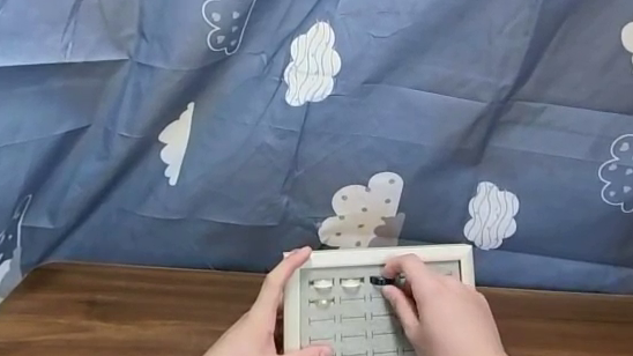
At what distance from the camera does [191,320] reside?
78.3 cm

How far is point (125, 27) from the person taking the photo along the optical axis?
70.3 cm

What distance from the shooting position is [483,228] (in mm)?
822

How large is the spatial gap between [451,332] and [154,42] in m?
0.504

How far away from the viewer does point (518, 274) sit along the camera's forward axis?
85.6 cm

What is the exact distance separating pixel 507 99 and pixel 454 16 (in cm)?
14.7

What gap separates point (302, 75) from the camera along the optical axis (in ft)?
2.357

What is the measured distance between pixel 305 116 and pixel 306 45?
0.105m

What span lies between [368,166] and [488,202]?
7.45 inches

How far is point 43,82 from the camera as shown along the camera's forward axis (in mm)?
687

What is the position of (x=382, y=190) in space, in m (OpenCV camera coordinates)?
(0.096, 0.019, 0.792)

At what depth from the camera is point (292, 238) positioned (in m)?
0.863

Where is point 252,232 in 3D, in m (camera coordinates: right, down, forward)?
(-0.094, 0.087, 0.862)

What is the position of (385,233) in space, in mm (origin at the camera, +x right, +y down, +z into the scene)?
(106, 91, 848)

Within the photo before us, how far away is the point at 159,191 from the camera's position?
0.824 meters

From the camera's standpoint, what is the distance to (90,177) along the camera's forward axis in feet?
2.560
